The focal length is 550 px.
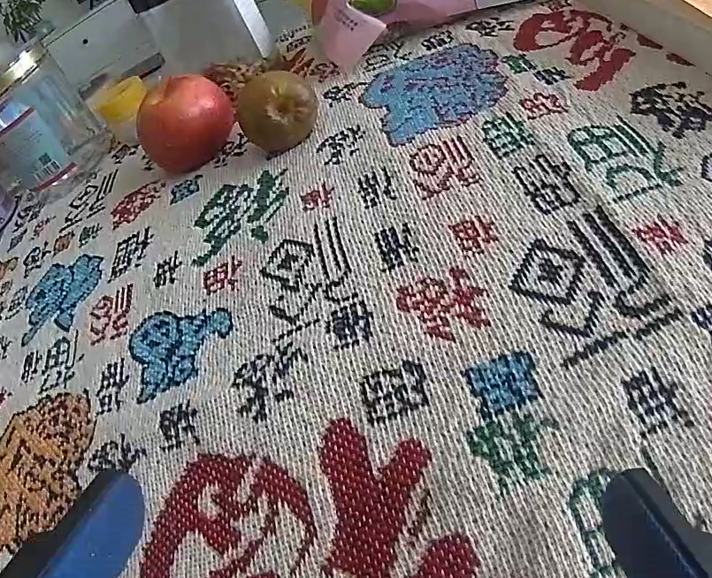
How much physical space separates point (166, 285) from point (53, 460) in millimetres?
111

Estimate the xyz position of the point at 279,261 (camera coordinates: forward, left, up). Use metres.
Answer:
(0.256, 0.036, 0.013)

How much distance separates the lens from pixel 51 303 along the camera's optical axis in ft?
1.05

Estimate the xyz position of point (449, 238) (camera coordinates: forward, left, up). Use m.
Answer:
(0.230, -0.040, 0.022)

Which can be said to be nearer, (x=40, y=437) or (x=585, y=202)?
(x=585, y=202)

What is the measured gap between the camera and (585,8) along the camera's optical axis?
1.081 feet

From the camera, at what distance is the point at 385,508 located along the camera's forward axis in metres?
0.16

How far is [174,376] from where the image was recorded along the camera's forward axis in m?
0.24

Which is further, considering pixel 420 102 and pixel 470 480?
pixel 420 102

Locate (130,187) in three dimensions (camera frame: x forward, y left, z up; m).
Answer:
(0.382, 0.170, 0.078)

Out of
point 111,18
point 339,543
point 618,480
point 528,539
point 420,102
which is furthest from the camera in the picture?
point 111,18

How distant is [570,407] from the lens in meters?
0.16

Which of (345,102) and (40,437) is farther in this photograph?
(345,102)

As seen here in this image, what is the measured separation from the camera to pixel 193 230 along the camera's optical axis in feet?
1.01

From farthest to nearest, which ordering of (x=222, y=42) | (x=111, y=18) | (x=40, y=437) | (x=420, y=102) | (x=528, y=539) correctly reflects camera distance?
(x=111, y=18) > (x=222, y=42) > (x=420, y=102) > (x=40, y=437) > (x=528, y=539)

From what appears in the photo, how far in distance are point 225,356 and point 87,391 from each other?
8.6 centimetres

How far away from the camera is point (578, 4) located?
1.101 feet

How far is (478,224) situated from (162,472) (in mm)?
168

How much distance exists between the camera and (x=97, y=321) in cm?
28.7

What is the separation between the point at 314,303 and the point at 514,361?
91 millimetres

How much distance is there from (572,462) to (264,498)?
105 mm

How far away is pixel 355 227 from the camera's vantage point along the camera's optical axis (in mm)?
254

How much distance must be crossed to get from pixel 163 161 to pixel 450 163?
0.652ft
